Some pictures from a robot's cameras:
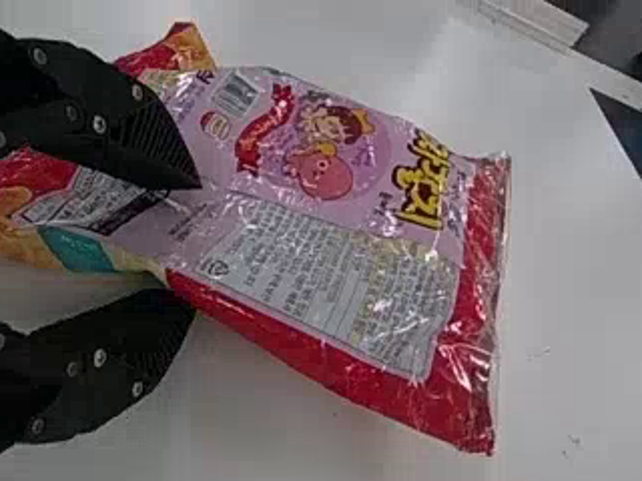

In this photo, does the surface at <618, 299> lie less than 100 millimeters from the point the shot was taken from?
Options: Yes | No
No
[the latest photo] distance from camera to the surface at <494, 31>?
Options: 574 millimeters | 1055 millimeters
574 millimeters
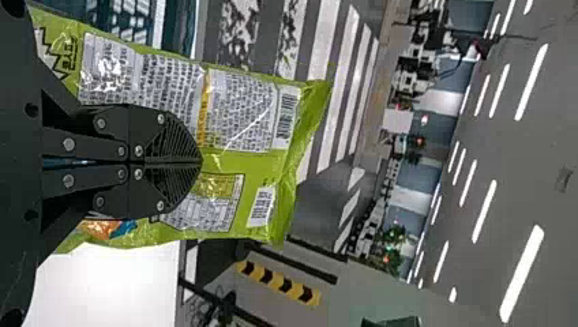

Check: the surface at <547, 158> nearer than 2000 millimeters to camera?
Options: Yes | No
No
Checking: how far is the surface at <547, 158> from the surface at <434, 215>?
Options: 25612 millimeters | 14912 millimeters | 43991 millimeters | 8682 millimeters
8682 millimeters
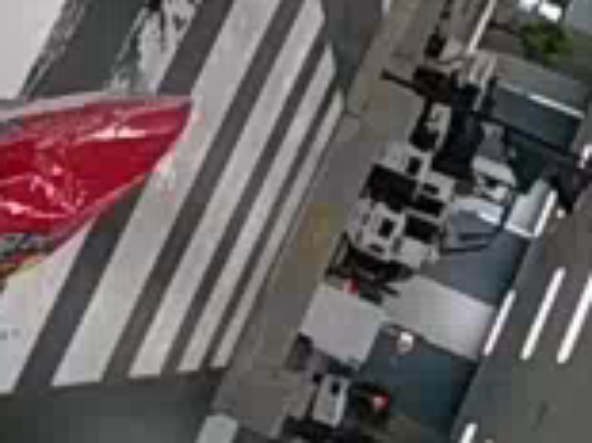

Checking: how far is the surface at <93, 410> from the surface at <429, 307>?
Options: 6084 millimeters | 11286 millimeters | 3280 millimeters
11286 millimeters
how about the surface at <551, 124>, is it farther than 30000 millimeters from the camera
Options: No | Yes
No
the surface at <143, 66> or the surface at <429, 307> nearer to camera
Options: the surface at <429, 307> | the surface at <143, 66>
the surface at <143, 66>
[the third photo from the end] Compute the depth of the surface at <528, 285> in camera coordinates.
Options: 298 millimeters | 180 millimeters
298 millimeters
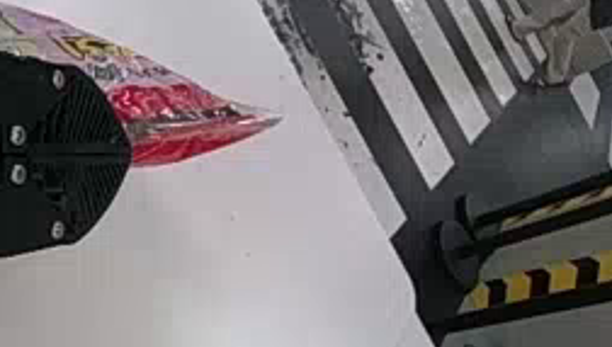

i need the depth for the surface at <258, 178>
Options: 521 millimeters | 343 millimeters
521 millimeters
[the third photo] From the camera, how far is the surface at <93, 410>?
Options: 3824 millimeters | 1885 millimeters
3824 millimeters
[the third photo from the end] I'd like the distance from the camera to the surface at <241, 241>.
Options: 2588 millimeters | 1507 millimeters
2588 millimeters
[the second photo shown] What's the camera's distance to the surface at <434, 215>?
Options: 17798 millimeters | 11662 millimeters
11662 millimeters
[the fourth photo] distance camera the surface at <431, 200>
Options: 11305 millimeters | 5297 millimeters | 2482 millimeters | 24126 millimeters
2482 millimeters
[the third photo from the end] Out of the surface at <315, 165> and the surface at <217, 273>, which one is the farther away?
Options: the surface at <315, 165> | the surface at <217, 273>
the surface at <315, 165>
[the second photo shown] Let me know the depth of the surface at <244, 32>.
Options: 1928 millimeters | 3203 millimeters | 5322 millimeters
1928 millimeters
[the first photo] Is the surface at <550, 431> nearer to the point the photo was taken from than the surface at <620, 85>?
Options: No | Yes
Yes
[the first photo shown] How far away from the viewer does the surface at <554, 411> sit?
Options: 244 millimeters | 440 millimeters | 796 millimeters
244 millimeters
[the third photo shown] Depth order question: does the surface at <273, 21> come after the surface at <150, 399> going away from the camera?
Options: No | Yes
No
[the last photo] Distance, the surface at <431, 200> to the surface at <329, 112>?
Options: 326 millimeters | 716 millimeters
716 millimeters
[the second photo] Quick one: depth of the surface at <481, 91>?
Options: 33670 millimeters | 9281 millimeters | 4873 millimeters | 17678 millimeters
9281 millimeters
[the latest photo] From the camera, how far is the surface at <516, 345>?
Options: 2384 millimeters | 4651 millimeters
2384 millimeters
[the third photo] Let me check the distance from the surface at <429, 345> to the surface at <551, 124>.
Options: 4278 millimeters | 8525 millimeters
4278 millimeters
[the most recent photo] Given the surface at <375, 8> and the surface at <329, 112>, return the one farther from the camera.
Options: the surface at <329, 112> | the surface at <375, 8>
the surface at <375, 8>
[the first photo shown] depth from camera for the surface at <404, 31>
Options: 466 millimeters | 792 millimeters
466 millimeters
